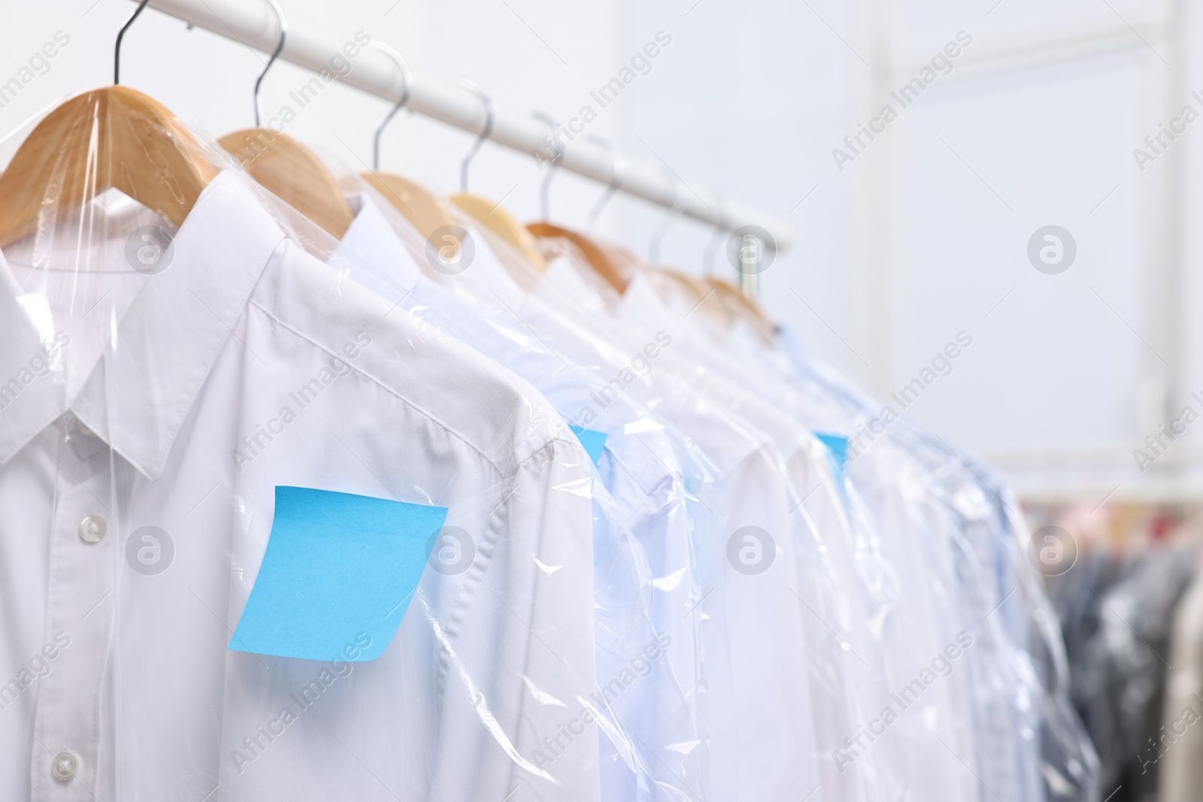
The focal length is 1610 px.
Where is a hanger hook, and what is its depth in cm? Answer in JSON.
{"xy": [403, 95], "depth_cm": 85.9}
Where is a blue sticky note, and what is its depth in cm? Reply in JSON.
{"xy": [336, 575], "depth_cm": 65.3}
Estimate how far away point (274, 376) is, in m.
0.690
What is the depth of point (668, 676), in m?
0.685
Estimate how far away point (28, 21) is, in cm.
91.6
